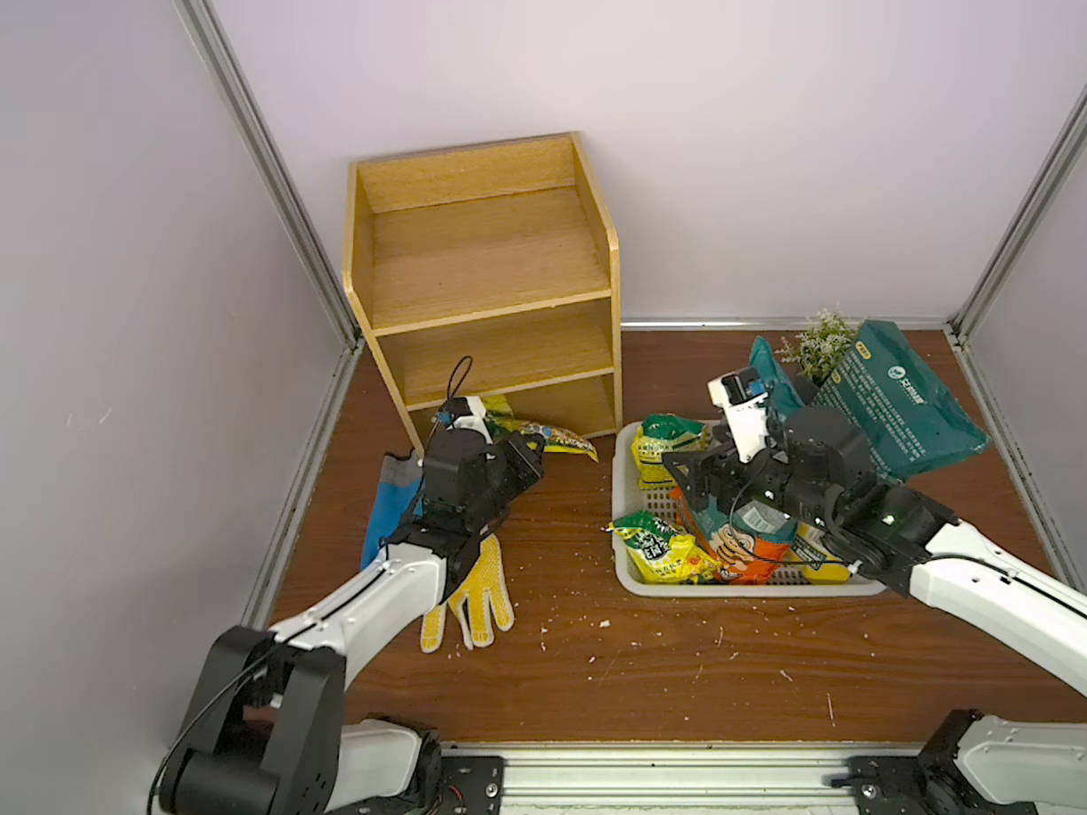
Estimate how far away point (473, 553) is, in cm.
67.8
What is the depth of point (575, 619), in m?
0.88
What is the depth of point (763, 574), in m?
0.85
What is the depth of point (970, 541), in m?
0.53
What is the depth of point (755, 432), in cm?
66.4
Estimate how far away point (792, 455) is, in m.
0.58
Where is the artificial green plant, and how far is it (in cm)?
(818, 349), 96.7 cm
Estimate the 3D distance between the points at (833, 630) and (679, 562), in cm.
24.0
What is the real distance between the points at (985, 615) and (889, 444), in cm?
28.1
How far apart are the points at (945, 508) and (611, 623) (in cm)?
48.9
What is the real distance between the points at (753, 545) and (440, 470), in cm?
40.2
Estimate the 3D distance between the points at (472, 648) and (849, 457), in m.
0.56
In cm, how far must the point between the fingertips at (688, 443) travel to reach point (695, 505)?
10.0
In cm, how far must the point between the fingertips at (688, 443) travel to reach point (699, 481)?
10.2
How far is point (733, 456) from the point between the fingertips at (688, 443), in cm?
10.6
